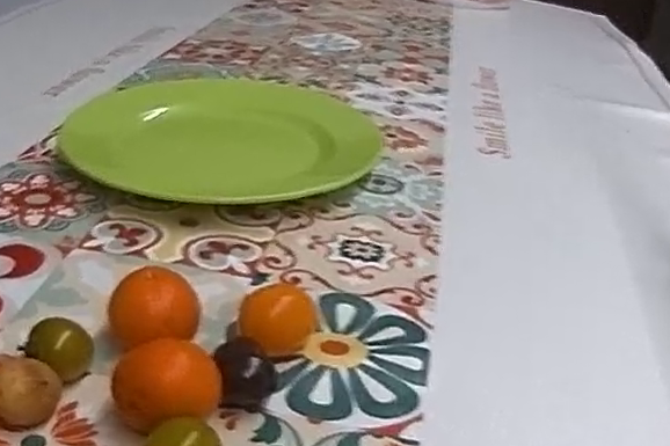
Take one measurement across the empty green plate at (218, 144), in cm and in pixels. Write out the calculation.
Physical span ≈ 21.8 cm
Edge pixels: (53, 140), (383, 140)
Span in the image = 383 - 53 = 330 px
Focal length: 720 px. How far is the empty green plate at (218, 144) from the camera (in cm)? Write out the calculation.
Depth = focal length × physical span / span in the image = 720 × 21.8 / 330 = 47.6 cm
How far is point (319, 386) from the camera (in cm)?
29.0
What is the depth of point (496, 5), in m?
1.044
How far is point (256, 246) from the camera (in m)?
0.382
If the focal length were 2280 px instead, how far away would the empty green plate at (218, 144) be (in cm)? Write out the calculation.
Depth = focal length × physical span / span in the image = 2280 × 21.8 / 330 = 150.6 cm
